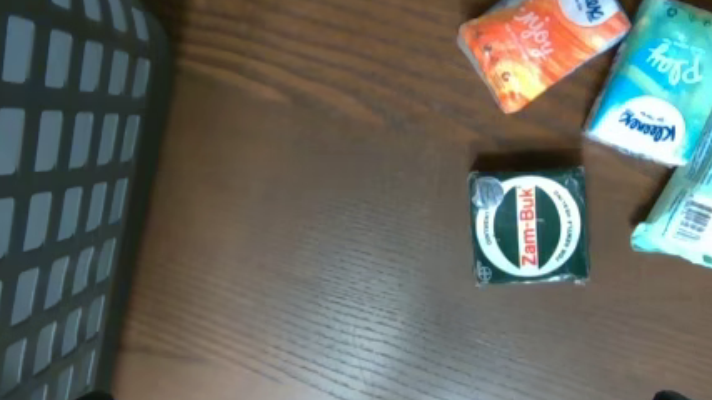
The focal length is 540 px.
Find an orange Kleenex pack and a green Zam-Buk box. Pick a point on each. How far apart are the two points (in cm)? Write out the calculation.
Orange Kleenex pack: pixel (559, 22), depth ≈ 26.8 cm
Green Zam-Buk box: pixel (529, 205), depth ≈ 29.3 cm
Offset in the image plane ≈ 9.1 cm
Depth offset = 29.3 - 26.8 = 2.5 cm
Straight-line distance = √(offset in the image plane² + depth offset²) = √(9.1² + 2.5²) = 9.4 cm
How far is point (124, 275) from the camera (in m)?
0.353
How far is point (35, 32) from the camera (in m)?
0.205
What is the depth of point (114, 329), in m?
0.364
